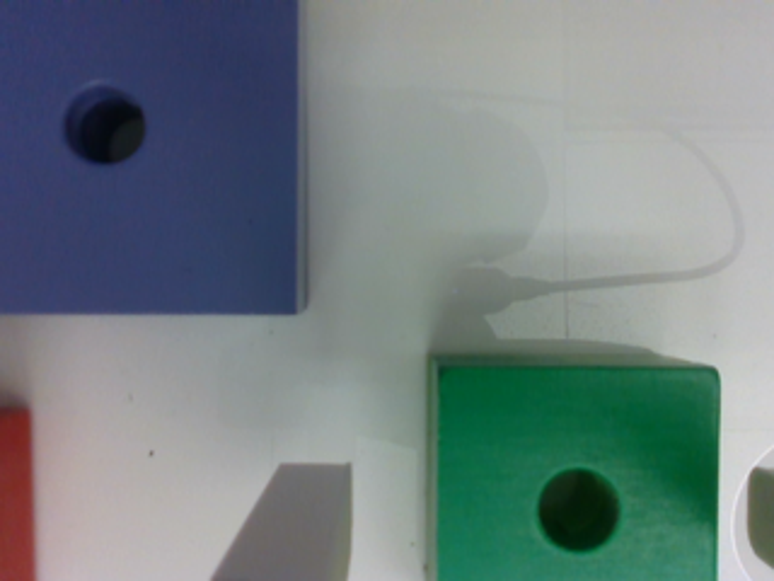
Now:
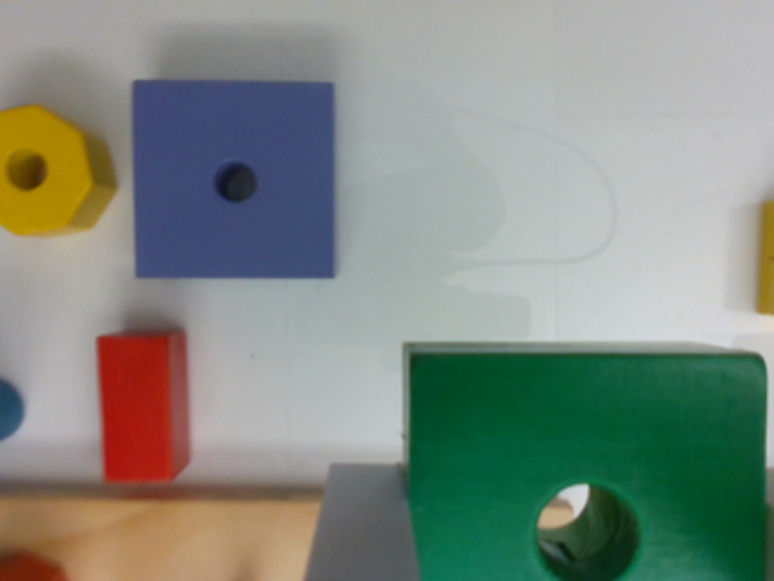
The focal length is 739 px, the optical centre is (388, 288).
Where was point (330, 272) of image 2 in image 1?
[291, 305]
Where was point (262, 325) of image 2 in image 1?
[169, 400]
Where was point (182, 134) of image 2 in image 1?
[5, 35]
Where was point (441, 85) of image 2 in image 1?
out of view
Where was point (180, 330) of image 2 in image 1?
[21, 408]
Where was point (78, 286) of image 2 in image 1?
out of view
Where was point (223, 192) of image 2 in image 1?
[88, 150]
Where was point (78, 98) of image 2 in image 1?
out of view
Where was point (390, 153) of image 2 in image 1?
[403, 95]
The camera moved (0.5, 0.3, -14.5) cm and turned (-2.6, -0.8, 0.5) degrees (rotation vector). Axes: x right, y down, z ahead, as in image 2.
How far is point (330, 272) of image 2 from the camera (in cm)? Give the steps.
In image 1: (291, 305)
Lens distortion: small
Corrected for the turn = (291, 305) rotated by (2.6, 0.8, -0.5) degrees = (301, 272)
Parallax in x = 301 − 330 = -29 px
Pixels from centre = 301 − 388 = -87 px
Depth = (focal length × move right − pixels from centre × move ahead) / parallax = (739 × 0.5 − (-87) × (-14.5)) / (-29) = (369.5 − 1261.5) / (-29) = -892 / (-29) = 30.8 cm
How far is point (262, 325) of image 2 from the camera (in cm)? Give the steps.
In image 1: (169, 400)
Lens distortion: small
Corrected for the turn = (169, 400) rotated by (2.6, 0.8, -0.5) degrees = (182, 367)
Parallax in x = 182 − 262 = -80 px
Pixels from centre = 182 − 388 = -206 px
Depth = (focal length × move right − pixels from centre × move ahead) / parallax = (739 × 0.5 − (-206) × (-14.5)) / (-80) = (369.5 − 2987) / (-80) = -2617.5 / (-80) = 32.7 cm
